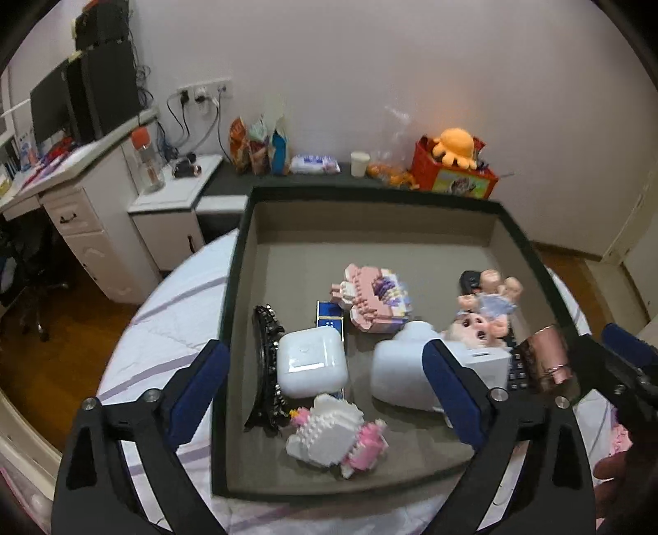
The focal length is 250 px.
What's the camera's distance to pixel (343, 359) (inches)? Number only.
5.6
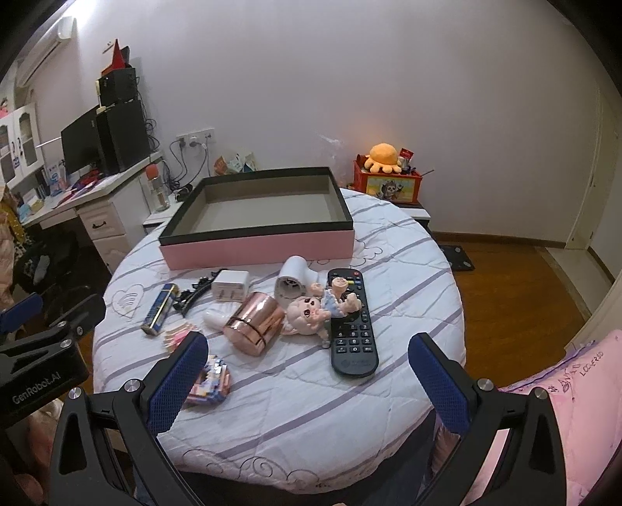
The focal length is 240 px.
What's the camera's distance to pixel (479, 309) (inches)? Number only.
43.4
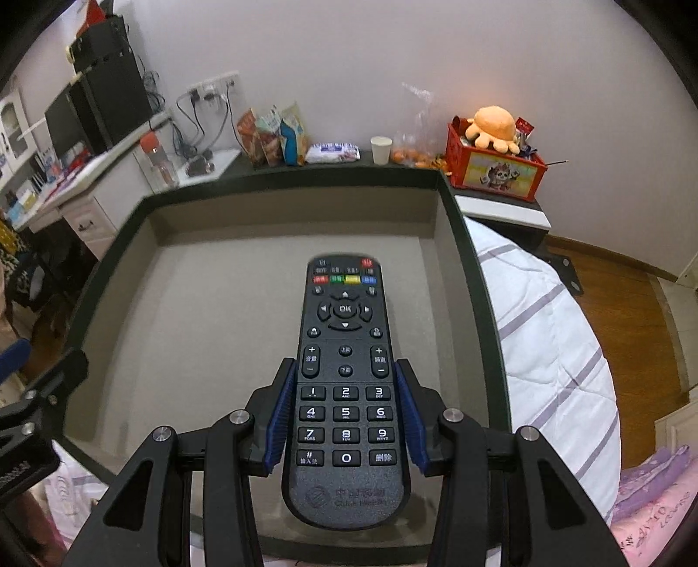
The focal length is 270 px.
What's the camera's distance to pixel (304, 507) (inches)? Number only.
2.7
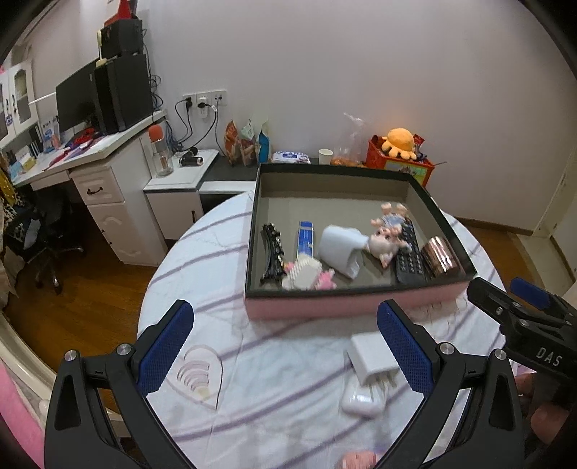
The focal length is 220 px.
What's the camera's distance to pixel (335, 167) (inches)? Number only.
14.0
